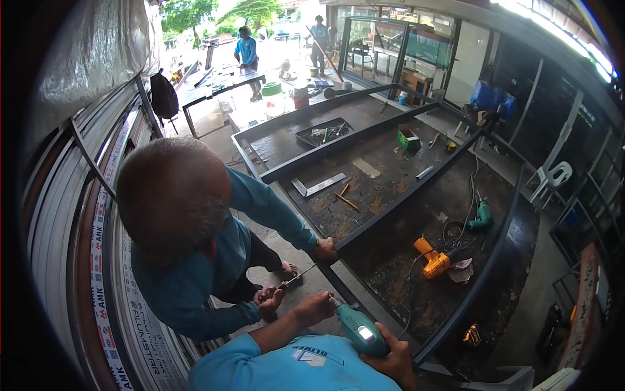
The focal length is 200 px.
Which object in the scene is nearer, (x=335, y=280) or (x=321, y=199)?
(x=335, y=280)

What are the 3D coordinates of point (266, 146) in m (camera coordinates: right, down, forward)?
(-0.404, -0.285, 1.189)

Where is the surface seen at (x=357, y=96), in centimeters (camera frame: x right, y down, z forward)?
(24.3, -86.6, 167.7)

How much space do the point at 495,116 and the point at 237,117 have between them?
308.8 cm

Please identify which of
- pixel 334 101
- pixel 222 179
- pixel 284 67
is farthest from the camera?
pixel 284 67

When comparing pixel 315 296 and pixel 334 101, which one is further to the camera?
pixel 334 101

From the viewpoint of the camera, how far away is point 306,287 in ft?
4.263

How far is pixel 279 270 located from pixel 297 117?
44.84 inches

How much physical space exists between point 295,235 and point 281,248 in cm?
98.4

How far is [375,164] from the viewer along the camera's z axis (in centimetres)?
107.5

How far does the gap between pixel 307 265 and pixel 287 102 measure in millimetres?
1248

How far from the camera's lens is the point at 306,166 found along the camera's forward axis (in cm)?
105.9

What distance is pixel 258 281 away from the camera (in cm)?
131.6

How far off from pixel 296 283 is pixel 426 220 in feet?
3.205

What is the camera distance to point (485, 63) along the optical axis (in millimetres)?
1965

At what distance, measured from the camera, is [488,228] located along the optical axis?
2.501 ft

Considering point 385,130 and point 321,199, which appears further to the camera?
point 385,130

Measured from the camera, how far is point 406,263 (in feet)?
2.336

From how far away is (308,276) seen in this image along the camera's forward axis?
4.432 feet

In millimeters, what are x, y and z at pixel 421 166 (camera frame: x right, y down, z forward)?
(524, -148, 1074)

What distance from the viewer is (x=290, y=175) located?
99.8 centimetres

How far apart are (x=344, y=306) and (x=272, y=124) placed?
131.0 cm

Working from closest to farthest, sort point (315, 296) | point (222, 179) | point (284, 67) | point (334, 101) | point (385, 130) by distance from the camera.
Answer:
1. point (222, 179)
2. point (315, 296)
3. point (385, 130)
4. point (334, 101)
5. point (284, 67)
